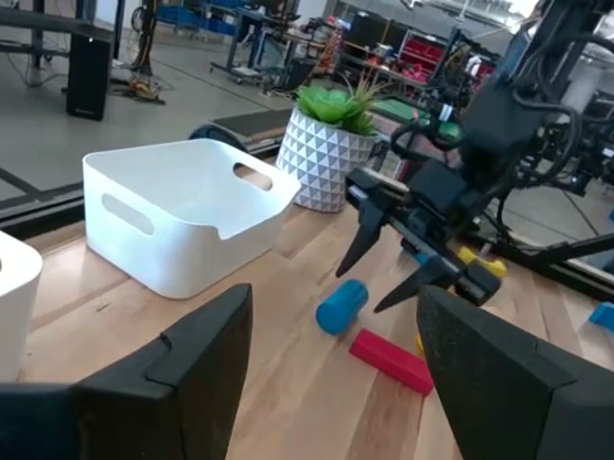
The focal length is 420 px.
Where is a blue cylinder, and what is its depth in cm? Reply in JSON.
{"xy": [337, 312], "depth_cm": 37.7}
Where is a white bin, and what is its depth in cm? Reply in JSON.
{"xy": [146, 212], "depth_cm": 32.8}
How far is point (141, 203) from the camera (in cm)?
32.9
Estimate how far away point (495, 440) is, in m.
0.07
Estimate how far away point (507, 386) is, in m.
0.07
